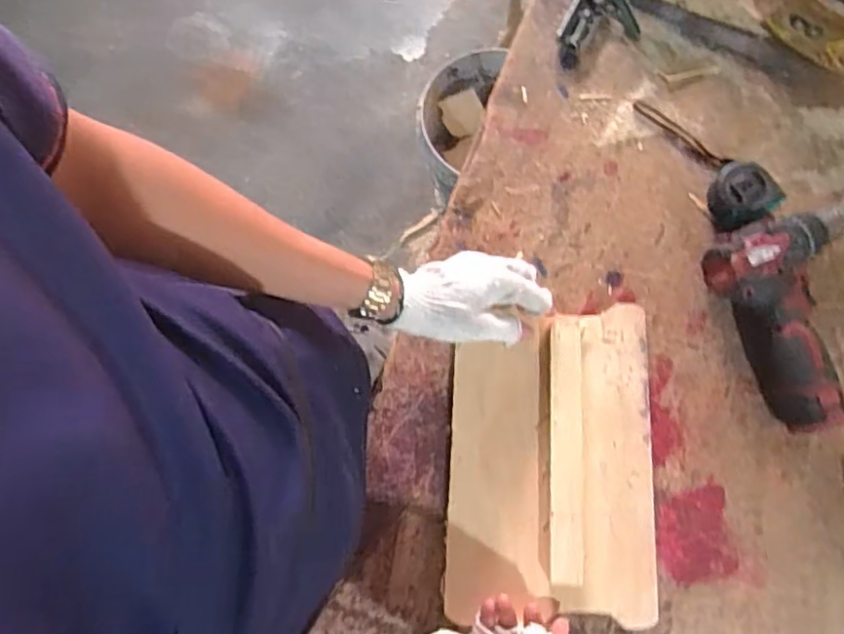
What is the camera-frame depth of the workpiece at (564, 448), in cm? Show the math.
Opposite edges: (625, 302), (625, 630)
True size parallel to the image plane ≈ 30.0 cm
Size in the image = 630 - 302 = 328 px
Focal length ≈ 620 px
Distance from the camera = focal length · true size / size in the image = 620 · 30.0 / 328 = 56.7 cm
